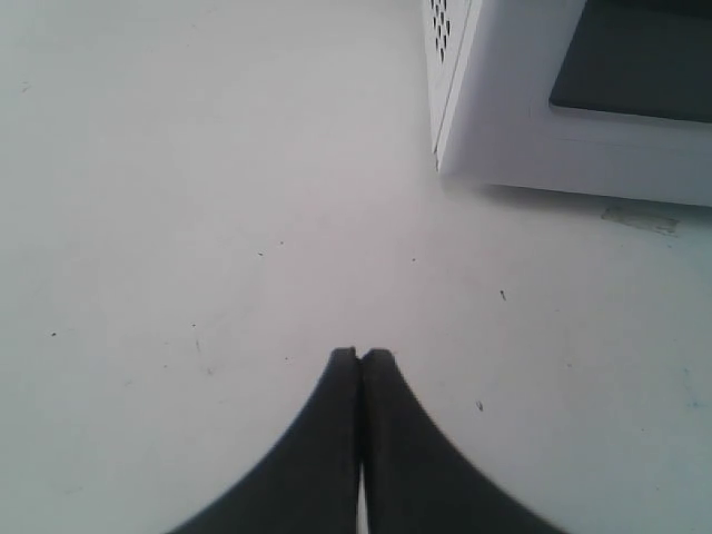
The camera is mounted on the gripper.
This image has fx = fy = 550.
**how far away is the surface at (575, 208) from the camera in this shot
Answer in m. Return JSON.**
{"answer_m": 0.374}

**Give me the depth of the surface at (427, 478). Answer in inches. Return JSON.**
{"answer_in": 2.8}

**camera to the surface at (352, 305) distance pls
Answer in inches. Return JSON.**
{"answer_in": 11.4}

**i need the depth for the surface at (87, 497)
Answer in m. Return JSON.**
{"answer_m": 0.205}

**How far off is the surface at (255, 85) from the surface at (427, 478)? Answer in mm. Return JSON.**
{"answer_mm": 439}

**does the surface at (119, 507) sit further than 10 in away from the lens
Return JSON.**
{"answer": false}

